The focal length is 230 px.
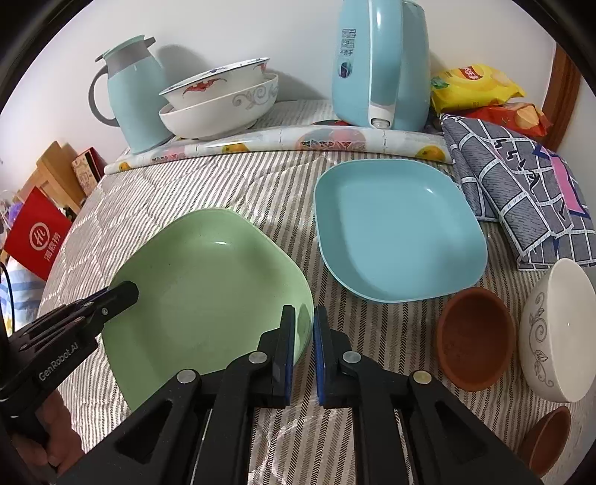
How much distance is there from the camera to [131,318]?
0.141 meters

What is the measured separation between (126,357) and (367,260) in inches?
8.07

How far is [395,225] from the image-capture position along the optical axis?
191 millimetres

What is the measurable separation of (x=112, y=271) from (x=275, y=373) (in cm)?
26.2

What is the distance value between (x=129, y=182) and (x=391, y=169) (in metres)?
0.406

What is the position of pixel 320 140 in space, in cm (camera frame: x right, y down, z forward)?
(2.2, -13.3, 24.6)

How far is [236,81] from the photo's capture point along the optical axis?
0.748 feet

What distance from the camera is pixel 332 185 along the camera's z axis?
0.671 feet

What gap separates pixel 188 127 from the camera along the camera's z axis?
250 millimetres

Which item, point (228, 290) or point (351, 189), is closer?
point (228, 290)

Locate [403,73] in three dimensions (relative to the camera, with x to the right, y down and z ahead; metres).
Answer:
(0.120, -0.214, 0.189)

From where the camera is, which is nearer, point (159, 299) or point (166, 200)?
point (159, 299)

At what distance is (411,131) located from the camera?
0.765 ft

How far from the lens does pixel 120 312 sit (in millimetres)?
125

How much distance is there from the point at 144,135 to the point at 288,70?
0.295m

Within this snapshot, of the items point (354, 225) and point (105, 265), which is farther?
point (105, 265)

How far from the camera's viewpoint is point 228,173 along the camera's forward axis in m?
0.264

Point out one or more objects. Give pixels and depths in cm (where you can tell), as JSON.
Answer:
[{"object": "folded checked cloth", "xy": [522, 187]}, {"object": "red bag", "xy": [35, 231]}, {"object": "blue plate", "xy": [395, 228], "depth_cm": 19.0}, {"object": "white bowl", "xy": [555, 328]}, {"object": "brown bowl", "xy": [473, 336], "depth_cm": 12.7}, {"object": "smaller brown dish", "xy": [548, 440]}]
